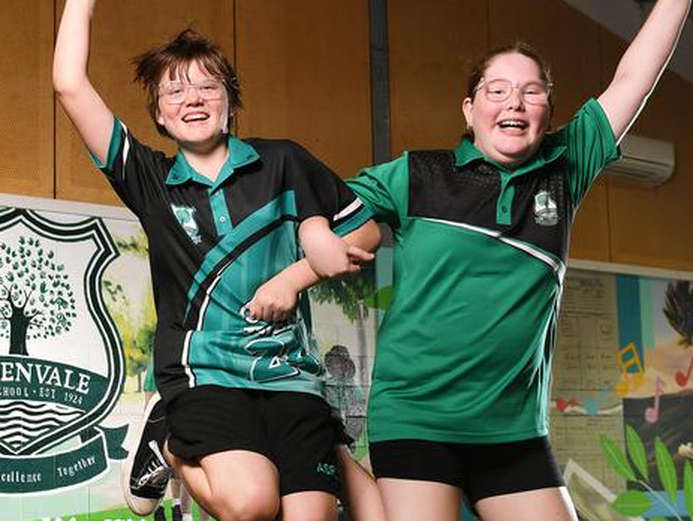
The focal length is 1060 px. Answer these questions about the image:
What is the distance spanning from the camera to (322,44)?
21.1 feet

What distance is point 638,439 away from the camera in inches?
294

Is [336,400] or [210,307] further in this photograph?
[336,400]

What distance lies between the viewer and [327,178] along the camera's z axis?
2.27 meters

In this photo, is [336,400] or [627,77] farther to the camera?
[336,400]

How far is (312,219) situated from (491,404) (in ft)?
1.84

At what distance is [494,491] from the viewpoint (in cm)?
236

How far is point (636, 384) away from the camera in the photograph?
759cm

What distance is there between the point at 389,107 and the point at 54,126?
7.08 ft

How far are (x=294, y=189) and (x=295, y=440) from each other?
0.53 m

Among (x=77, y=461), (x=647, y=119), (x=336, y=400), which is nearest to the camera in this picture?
(x=77, y=461)

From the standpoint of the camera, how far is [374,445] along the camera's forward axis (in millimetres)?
2363

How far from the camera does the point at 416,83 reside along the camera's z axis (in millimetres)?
6809

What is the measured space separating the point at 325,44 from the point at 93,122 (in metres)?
4.38

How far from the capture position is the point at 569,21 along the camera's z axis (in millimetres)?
7772

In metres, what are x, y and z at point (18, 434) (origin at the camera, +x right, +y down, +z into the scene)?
(-1.54, 0.82, 4.98)

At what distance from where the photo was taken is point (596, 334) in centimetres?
744

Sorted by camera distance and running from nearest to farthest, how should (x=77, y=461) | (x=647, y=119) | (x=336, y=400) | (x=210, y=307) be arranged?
(x=210, y=307) < (x=77, y=461) < (x=336, y=400) < (x=647, y=119)

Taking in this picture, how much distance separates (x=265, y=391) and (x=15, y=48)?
3.72 meters

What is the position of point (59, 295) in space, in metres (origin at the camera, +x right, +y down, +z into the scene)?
(-1.41, 0.17, 5.19)

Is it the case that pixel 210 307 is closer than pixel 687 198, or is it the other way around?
pixel 210 307

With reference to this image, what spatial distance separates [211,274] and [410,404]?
53 cm

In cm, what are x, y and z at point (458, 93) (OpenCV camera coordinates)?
(74, -110, 699)
